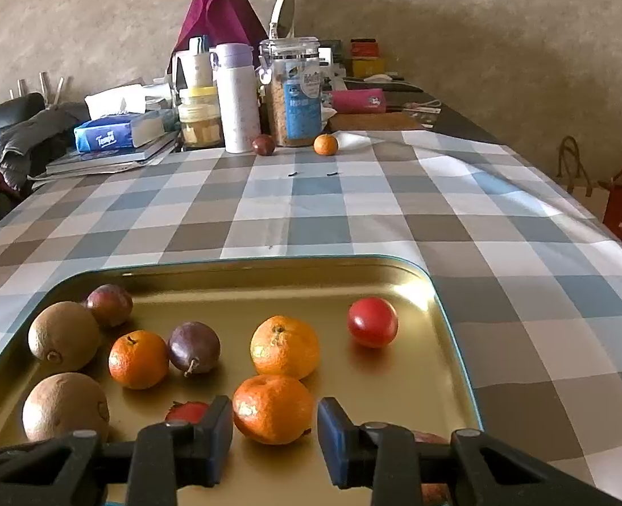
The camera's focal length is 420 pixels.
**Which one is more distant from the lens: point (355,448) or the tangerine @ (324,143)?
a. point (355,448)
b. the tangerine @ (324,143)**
b

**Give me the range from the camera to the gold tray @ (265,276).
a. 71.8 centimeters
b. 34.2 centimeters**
b

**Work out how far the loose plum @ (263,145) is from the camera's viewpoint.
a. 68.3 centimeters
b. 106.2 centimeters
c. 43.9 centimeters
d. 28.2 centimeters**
a

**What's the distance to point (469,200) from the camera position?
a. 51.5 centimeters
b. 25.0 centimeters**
a

